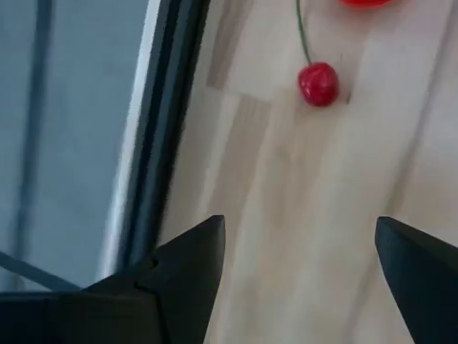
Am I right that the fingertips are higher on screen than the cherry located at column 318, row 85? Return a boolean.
False
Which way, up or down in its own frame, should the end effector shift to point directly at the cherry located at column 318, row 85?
Up
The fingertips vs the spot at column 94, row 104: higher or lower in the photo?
Lower
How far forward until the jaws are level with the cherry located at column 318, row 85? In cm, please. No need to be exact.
7 cm
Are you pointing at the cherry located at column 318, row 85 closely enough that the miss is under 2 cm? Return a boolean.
False
